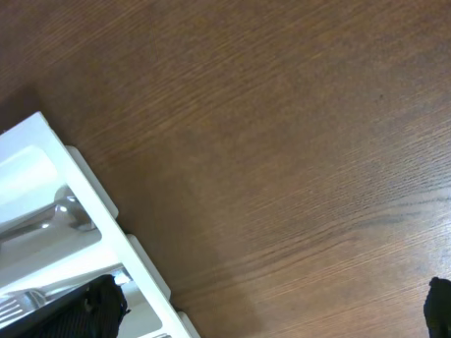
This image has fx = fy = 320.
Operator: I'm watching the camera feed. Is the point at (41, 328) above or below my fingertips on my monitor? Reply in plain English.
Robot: In the picture, the point at (41, 328) is below the fingertips.
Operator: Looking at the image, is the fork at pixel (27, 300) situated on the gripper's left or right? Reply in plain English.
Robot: To reach the fork at pixel (27, 300), the hand has to go left.
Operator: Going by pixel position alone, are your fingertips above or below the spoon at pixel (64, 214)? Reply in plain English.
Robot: The fingertips appear below the spoon at pixel (64, 214) in the shot.
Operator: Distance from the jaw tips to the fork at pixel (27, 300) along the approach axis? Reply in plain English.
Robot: The axial distance from the jaws to the fork at pixel (27, 300) is 8.3 in.
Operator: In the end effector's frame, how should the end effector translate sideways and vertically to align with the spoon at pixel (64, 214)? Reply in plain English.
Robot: The alignment correction needed for the spoon at pixel (64, 214) in the gripper's frame is 9.0 in to the left and 4.4 in down.
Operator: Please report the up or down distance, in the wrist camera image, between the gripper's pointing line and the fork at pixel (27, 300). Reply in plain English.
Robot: In the tool frame, the up-or-down offset from the tool line to the fork at pixel (27, 300) is 8.8 in down.
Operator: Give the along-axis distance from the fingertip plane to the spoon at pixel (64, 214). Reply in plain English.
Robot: The forward offset of the spoon at pixel (64, 214) from the gripper's fingertips along the gripper's pointing direction is 8.8 in.
